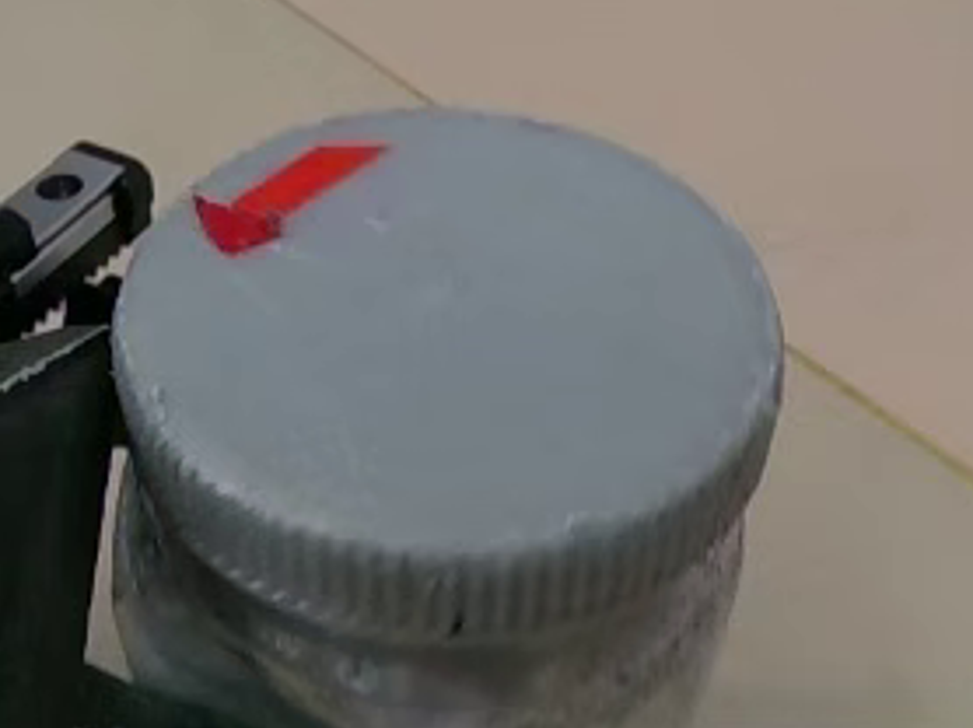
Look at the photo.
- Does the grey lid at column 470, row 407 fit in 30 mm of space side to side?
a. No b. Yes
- a. No
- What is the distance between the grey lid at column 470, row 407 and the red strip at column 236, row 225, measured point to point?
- 21 mm
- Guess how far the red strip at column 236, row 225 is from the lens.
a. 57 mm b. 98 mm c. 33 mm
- b. 98 mm
